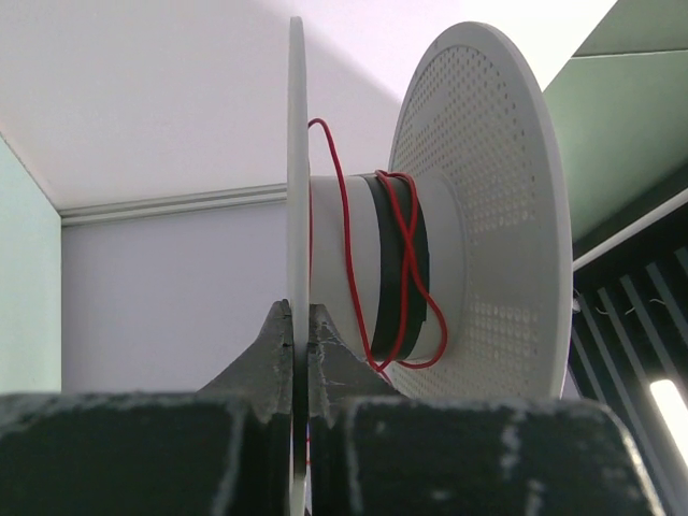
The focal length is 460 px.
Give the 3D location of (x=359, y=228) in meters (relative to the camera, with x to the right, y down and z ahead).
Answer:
(0.006, -0.011, 0.179)

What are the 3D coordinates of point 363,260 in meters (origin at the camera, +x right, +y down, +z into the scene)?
(0.007, 0.001, 0.174)

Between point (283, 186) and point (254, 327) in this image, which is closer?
point (254, 327)

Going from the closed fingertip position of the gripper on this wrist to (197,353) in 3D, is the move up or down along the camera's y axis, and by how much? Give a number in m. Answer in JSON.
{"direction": "down", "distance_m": 0.156}

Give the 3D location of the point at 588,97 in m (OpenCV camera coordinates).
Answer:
(0.672, -0.444, 1.323)

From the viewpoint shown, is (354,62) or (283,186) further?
(283,186)

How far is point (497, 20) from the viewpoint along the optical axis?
0.727m

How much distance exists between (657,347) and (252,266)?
1939 mm

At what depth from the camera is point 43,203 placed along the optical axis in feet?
2.463

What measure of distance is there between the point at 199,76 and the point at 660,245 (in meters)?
2.036

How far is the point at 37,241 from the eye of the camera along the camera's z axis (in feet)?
2.298

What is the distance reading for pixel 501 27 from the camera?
0.739 meters

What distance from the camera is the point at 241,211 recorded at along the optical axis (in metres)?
0.972

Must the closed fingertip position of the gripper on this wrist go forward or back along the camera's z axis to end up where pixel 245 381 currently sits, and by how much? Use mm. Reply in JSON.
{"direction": "back", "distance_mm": 63}

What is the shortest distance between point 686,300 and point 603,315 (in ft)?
1.400

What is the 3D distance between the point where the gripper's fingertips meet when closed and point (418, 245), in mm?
54

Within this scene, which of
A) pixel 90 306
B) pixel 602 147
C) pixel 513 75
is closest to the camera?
pixel 513 75

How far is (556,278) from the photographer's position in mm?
119

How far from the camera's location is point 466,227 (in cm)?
16.8

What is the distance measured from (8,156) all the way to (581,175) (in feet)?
5.609

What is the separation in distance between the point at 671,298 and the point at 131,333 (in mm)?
2073

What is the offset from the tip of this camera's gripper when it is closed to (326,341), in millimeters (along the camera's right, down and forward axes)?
(9, 0, -40)

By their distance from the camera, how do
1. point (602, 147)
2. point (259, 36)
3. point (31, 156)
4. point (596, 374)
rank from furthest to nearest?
point (596, 374), point (602, 147), point (31, 156), point (259, 36)

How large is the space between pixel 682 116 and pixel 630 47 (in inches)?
16.23

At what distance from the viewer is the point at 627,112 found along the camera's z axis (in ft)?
4.658

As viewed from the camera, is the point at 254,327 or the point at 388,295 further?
the point at 254,327

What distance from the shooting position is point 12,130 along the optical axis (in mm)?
649
